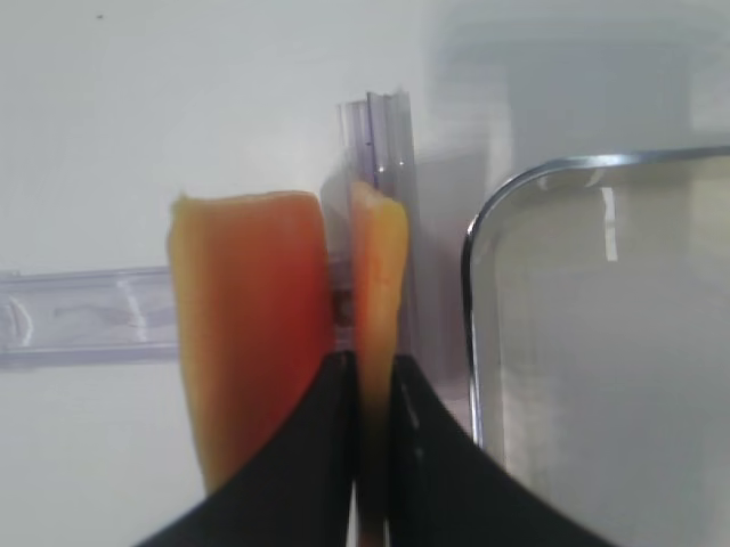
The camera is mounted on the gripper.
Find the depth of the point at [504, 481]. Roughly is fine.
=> 7 cm
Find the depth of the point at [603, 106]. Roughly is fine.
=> 16 cm
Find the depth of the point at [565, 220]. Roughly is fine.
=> 17 cm
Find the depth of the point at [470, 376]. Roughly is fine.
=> 19 cm
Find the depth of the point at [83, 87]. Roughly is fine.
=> 19 cm
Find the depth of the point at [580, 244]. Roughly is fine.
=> 18 cm
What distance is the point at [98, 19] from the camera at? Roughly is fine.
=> 18 cm
